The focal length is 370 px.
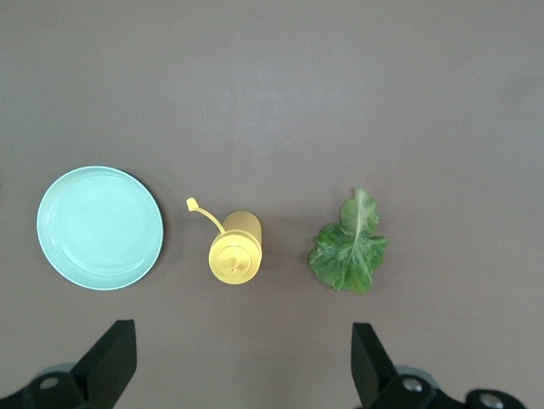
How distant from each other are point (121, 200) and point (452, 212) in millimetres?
529

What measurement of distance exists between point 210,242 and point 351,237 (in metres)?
0.226

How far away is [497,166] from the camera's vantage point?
57.7 centimetres

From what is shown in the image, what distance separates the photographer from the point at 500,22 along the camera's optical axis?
0.543m

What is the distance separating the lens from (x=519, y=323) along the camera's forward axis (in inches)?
24.30

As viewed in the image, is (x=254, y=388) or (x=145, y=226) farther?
(x=254, y=388)

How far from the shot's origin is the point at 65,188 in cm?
57.1

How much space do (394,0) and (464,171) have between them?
28.4 centimetres

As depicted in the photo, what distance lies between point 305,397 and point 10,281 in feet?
1.767

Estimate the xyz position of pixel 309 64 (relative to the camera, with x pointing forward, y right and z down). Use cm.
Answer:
(55.5, 5.6, -21.4)

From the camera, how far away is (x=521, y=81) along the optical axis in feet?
1.824

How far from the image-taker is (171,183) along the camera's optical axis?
0.586m

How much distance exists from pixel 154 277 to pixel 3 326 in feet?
0.916

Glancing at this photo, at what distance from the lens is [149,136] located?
0.575m

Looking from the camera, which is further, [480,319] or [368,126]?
[480,319]

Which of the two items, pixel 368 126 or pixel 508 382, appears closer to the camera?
pixel 368 126

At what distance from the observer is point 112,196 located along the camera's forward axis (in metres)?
0.580

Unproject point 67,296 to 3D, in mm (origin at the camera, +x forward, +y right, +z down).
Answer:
(617, -345, 154)

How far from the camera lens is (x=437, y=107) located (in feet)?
1.849

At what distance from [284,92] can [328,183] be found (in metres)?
0.157

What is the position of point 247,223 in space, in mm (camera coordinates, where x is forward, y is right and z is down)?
(525, -35, 28)
